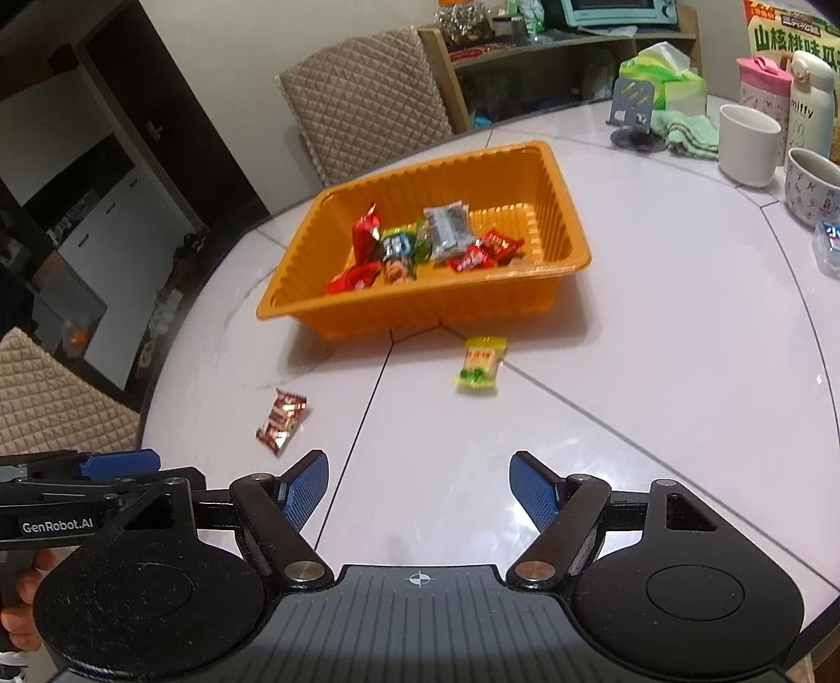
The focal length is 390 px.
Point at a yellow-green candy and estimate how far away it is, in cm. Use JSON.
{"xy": [481, 364], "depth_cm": 28.8}
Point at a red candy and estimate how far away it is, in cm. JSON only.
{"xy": [282, 421], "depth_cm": 31.9}
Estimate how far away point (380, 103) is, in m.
0.97
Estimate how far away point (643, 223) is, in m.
0.34
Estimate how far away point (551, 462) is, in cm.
24.2
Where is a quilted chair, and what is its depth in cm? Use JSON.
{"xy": [363, 111], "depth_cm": 98.5}
